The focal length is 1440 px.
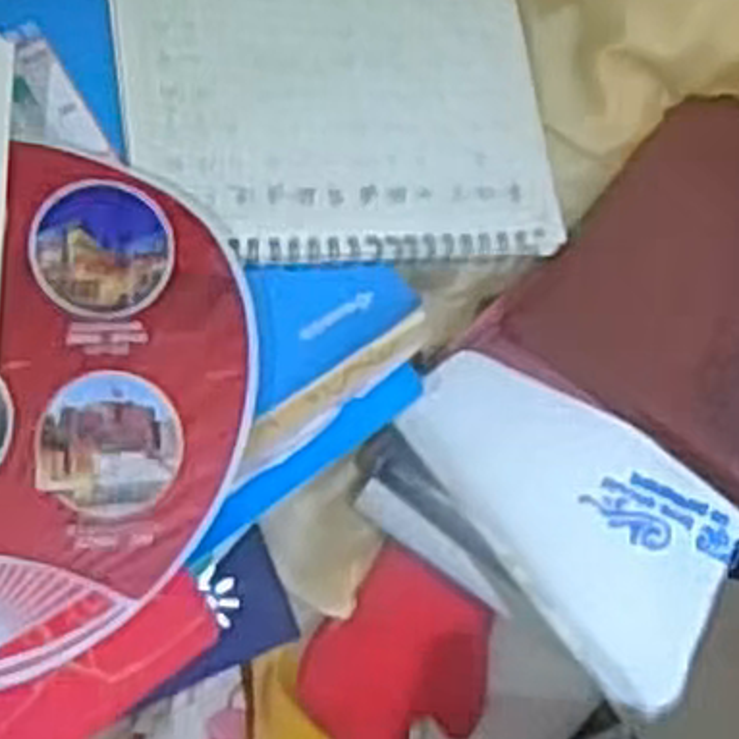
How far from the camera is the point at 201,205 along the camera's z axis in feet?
1.934

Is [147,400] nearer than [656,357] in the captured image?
Yes

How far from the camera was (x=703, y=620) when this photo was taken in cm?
65.6

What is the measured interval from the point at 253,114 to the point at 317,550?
25.5cm

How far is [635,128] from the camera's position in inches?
25.92

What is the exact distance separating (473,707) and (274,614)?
0.209 m

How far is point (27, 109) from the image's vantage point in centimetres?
59.1

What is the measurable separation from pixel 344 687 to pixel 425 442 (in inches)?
8.13

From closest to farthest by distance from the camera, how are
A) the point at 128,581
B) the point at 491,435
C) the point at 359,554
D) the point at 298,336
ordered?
the point at 128,581 < the point at 298,336 < the point at 491,435 < the point at 359,554

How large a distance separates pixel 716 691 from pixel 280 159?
0.309m

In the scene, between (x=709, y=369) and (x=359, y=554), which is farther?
(x=359, y=554)

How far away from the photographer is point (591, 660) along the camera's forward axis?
26.09 inches

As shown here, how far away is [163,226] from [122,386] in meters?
0.066

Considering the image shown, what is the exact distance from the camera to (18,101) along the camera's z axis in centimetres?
59.1

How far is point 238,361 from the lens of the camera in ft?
1.857

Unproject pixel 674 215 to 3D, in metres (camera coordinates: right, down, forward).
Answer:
(0.142, -0.072, 0.670)

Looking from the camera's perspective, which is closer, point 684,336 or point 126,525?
point 126,525

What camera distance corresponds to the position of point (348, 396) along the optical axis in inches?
24.06

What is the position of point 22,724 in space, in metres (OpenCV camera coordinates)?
(-0.125, 0.127, 0.524)

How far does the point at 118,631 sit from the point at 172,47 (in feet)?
0.799

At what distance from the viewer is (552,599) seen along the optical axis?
2.183 feet

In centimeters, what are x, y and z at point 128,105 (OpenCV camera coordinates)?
(-10.1, -11.0, 59.7)

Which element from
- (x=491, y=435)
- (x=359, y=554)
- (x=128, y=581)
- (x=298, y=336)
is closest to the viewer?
(x=128, y=581)
